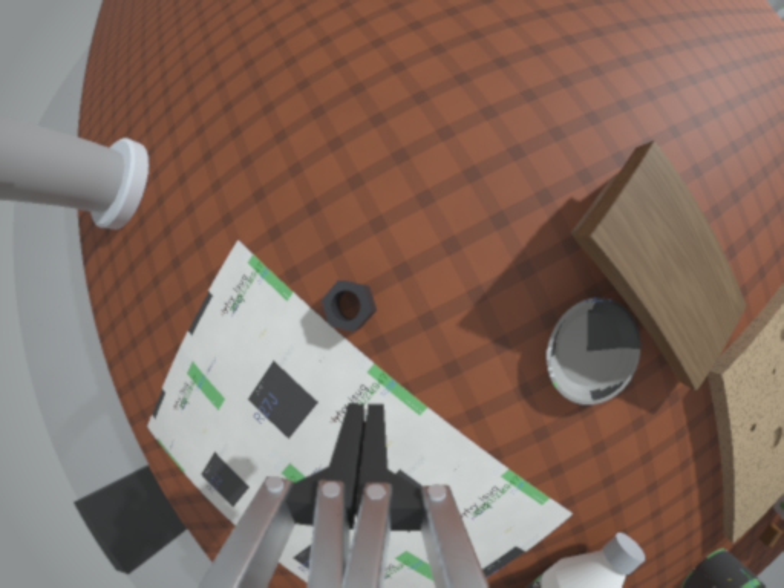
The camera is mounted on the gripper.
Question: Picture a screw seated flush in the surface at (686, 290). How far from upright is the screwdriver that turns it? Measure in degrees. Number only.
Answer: 12

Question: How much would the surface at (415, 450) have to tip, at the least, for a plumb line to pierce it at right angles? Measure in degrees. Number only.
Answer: 0

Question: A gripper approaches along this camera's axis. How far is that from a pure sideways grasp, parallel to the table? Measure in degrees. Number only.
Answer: 79

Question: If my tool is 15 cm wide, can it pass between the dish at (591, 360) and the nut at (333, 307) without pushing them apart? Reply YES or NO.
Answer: NO

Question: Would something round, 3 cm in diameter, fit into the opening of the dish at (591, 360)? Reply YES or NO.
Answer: YES

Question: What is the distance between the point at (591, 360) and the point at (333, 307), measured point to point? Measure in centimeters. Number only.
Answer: 15

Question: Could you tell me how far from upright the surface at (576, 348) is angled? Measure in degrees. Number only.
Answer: 90

